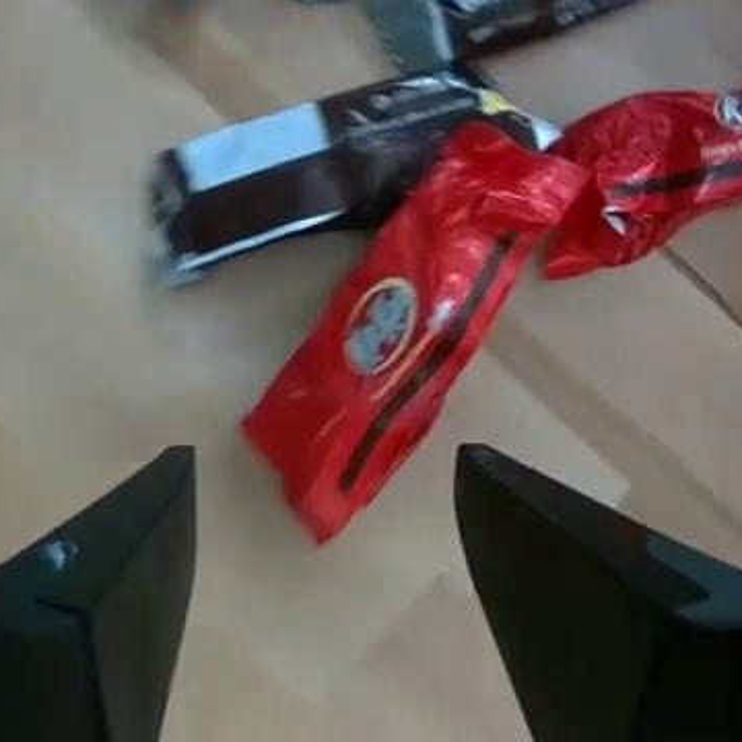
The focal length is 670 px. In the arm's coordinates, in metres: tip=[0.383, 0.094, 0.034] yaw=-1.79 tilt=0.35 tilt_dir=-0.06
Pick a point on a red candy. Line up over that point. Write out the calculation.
Red candy: pixel (341, 419)
Where the gripper would land: (340, 457)
Error right in the picture ≈ 0.000 m
Error up in the picture ≈ 0.007 m
Picture right, in the arm's axes = (cos(yaw), sin(yaw)) = (cos(-1.79), sin(-1.79)) = (-0.217, -0.976)
Picture up, in the arm's axes = (-sin(yaw), cos(yaw)) = (0.976, -0.217)
Move = error right × picture right + error up × picture up = 0.000 × (-0.217, -0.976) + 0.007 × (0.976, -0.217) = (0.007, -0.002) m
New position = tip + move = (0.383, 0.094) + (0.007, -0.002) = (0.390, 0.092) m
Distance to move = √(0.007² + (-0.002)²) = 0.007 m
Lined up before moving (within 0.02 m)? 0.007 < 0.02, so yes
